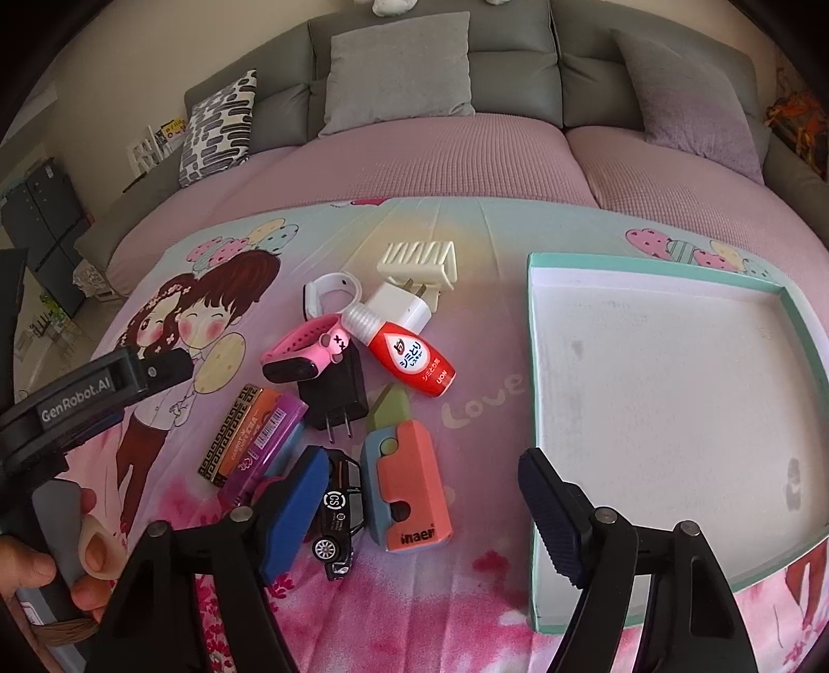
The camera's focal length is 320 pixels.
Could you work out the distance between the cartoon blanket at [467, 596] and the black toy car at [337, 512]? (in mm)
Roughly 78 millimetres.
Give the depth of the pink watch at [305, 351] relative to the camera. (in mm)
Roughly 175 millimetres.
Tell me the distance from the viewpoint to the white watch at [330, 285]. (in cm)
Roughly 25.7 centimetres.
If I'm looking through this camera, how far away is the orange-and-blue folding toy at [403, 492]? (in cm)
Roughly 15.0 centimetres.
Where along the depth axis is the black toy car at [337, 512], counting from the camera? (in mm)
Roughly 142 millimetres.
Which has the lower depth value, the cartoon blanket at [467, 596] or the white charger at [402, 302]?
The cartoon blanket.
